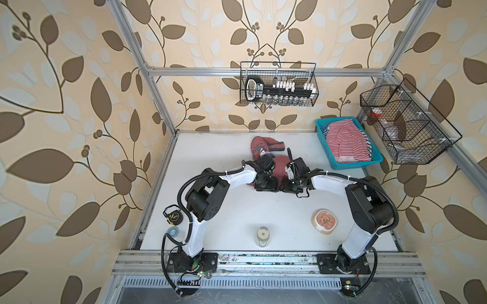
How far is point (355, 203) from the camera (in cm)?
49.9
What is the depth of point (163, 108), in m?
1.105
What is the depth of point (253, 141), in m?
1.122
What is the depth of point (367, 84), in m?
1.001
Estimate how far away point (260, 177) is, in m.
0.746
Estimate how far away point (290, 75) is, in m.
0.932
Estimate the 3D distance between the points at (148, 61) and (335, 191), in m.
1.012
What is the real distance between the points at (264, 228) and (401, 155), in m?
0.565
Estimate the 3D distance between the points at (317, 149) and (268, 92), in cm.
51.1
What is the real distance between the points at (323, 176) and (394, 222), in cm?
23.1
